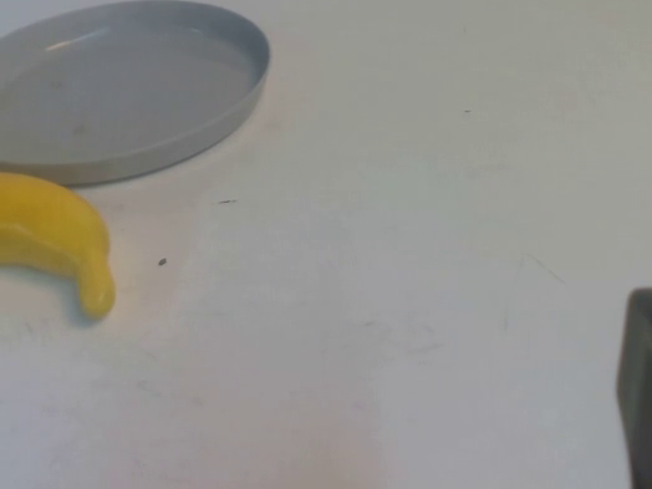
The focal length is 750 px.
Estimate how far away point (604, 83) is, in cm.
46.9
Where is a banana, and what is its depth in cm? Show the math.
Position in the image: (54, 233)
Edges: (38, 269), (81, 197)
Apparent size = √((81 − 38)² + (269 − 197)²) = 84 px
Real size ≈ 3.7 cm
Depth = focal length × real size / apparent size = 750 × 3.7 / 84 = 33.0 cm
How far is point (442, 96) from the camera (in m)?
0.464
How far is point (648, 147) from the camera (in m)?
0.413
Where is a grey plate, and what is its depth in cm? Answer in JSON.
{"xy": [117, 91], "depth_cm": 46.6}
